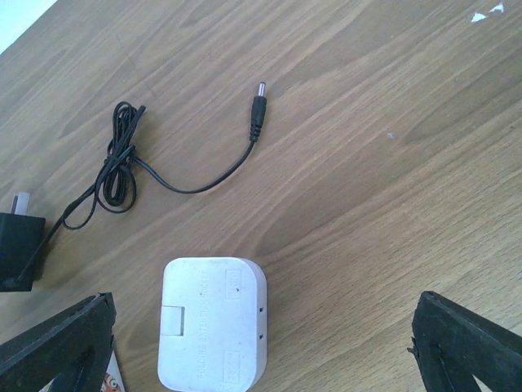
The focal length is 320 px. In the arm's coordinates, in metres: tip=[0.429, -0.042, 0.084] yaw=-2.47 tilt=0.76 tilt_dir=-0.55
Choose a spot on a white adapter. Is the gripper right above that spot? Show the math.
White adapter: pixel (213, 330)
Spot straight below the gripper: (306, 301)
Offset right in the picture ~ -0.043 m
Offset up in the picture ~ -0.013 m
Picture right, in the arm's axes = (cos(yaw), sin(yaw)) = (cos(-2.47), sin(-2.47)) = (-0.783, -0.622)
Picture up, in the arm's axes = (-sin(yaw), cos(yaw)) = (0.622, -0.783)
Move = offset right * picture right + offset up * picture up = -0.043 * (-0.783, -0.622) + (-0.013) * (0.622, -0.783) = (0.026, 0.037) m
New position = tip + move = (0.429, -0.042) + (0.026, 0.037) = (0.455, -0.005) m
Length of the move = sqrt(0.026**2 + 0.037**2) = 0.045 m
Lined up (within 0.02 m)? 0.045 >= 0.02, so no
